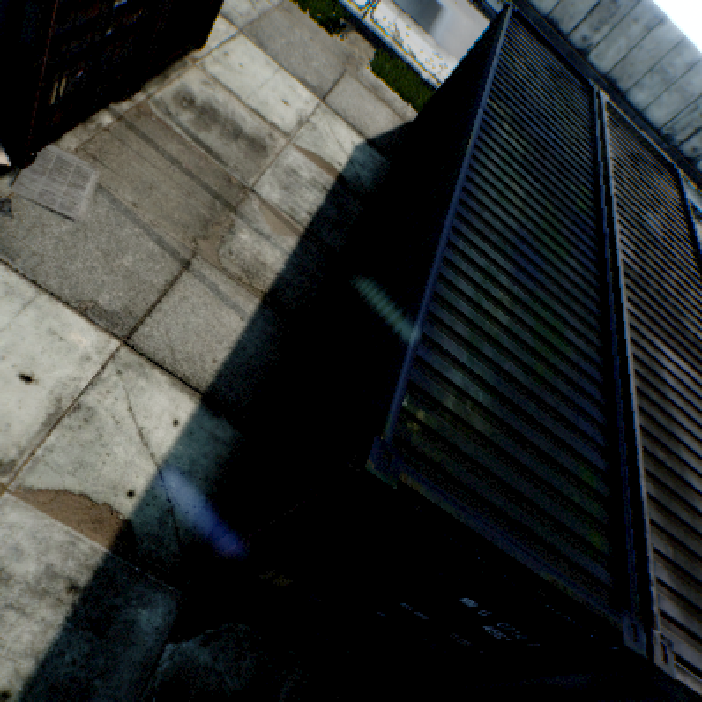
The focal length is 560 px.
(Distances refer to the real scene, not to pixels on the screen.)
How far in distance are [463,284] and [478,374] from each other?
1.05 metres

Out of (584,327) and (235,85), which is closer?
(584,327)

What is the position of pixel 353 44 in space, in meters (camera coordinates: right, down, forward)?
(-0.02, -7.69, 15.10)

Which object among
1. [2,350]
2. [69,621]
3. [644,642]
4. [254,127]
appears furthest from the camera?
[254,127]

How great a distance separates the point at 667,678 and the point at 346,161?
9.85 m

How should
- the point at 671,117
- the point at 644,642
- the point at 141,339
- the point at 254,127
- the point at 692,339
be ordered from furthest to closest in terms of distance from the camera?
1. the point at 671,117
2. the point at 254,127
3. the point at 692,339
4. the point at 141,339
5. the point at 644,642

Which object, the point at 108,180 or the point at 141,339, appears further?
the point at 108,180

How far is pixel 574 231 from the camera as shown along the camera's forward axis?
8.04 m

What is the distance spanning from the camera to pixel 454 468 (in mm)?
4112

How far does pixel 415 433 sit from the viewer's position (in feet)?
13.4

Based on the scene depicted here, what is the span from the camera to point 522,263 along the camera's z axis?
659cm

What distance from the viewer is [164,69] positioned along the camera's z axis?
960 centimetres

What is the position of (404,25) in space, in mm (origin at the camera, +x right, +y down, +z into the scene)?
(1461, -9374, 17492)

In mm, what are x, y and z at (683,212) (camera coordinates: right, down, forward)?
(6585, -2692, 12165)

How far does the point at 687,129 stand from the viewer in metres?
28.0

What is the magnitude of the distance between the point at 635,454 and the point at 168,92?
337 inches

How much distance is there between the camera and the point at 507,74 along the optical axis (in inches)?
396

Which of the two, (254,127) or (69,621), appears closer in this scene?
(69,621)

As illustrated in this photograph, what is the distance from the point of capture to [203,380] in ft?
22.2

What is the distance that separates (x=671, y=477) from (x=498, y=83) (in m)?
6.55

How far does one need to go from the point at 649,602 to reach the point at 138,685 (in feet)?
14.2

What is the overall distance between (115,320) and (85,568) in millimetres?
2871

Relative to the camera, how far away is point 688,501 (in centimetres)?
594
